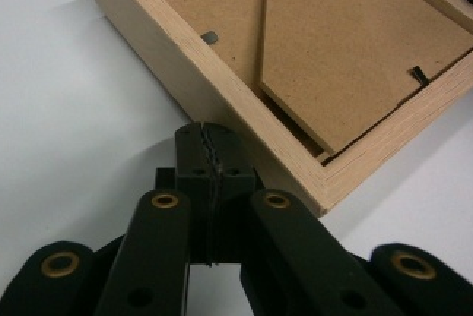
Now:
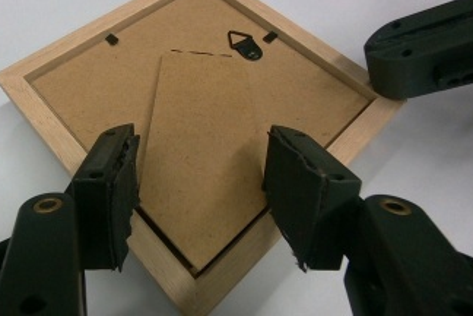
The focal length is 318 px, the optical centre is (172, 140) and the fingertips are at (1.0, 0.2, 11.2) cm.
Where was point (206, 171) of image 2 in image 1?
[330, 67]
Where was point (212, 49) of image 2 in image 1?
out of view
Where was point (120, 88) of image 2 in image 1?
out of view
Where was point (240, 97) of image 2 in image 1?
[352, 12]
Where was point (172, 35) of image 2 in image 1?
out of view
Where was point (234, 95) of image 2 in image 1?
[346, 10]
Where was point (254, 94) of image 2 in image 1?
[364, 15]
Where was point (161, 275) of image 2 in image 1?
[286, 157]
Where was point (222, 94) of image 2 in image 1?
[335, 6]
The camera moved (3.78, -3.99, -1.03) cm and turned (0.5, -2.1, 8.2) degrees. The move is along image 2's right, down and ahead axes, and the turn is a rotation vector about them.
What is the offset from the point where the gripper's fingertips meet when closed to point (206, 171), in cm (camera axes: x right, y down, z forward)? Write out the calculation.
Match in image 1: (330, 67)
Lens distortion: small
Without the rotation = (330, 67) rotated by (-0.5, 2.1, -8.2) degrees = (332, 46)
Parallax in x = 332 - 206 = 126 px
Pixels from centre = 332 - 172 = 160 px
Depth = (focal length * move right - pixels from centre * move ahead) / parallax = (318 * 3.78 - 160 * (-1.03)) / 126 = (1202.04 - (-164.8)) / 126 = 1366.84 / 126 = 10.8 cm
Right of the camera = (x - centre x) * depth / focal length = (206 - 172) * 10.8 / 318 = 1.2 cm
Down from the camera = (y - centre y) * depth / focal length = (171 - 140) * 10.8 / 318 = 1.1 cm
Offset = (right, down, depth) - fingertips = (1.2, 1.1, 10.8) - (1.0, 0.2, 11.2) = (0.2, 0.9, -0.4) cm
Between the fingers? yes
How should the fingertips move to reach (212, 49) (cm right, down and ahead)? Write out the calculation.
Match in image 1: out of view, so can't triangulate
Depth ~ 14.5 cm
Right of the camera = (x - centre x) * depth / focal length = (212 - 172) * 14.5 / 318 = 1.8 cm
Down from the camera = (y - centre y) * depth / focal length = (49 - 140) * 14.5 / 318 = -4.1 cm
Offset = (right, down, depth) - fingertips = (1.8, -4.1, 14.5) - (1.0, 0.2, 11.2) = (0.8, -4.3, 3.3) cm
Between the fingers? no
